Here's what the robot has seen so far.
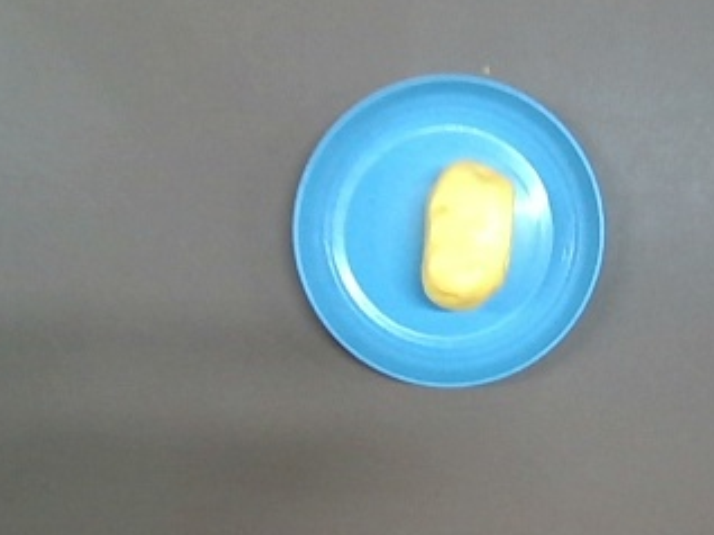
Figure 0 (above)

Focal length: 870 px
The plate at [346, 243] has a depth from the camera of 57.0 cm.
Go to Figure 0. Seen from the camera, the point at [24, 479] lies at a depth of 60.9 cm.
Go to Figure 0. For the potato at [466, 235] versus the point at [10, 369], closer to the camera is the potato at [466, 235].
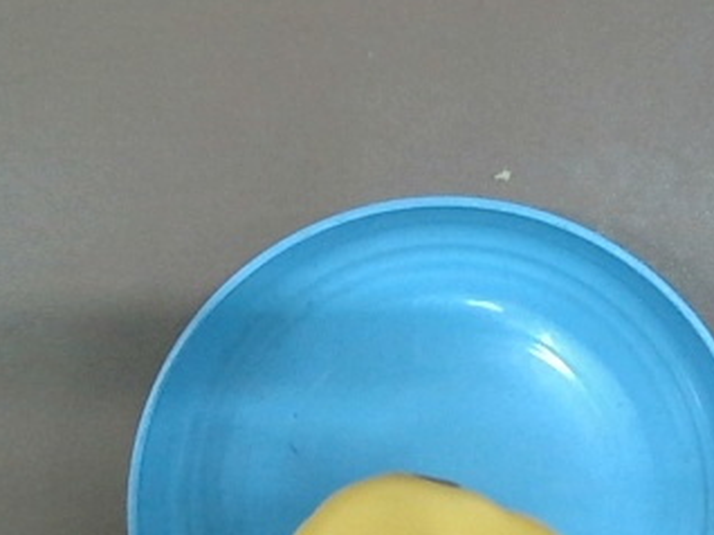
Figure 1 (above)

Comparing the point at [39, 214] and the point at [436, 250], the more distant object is the point at [39, 214].
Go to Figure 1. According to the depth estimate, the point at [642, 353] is 26.2 cm from the camera.
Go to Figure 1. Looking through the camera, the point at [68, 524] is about 31.1 cm away.
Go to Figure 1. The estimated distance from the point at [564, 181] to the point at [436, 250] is 5.0 cm.
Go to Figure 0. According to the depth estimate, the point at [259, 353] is 58.9 cm from the camera.
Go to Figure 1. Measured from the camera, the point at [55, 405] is 31.3 cm away.
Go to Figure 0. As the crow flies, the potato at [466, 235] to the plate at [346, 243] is 8.8 cm.
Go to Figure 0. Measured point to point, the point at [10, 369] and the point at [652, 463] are 43.3 cm apart.
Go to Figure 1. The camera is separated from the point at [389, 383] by 28.3 cm.
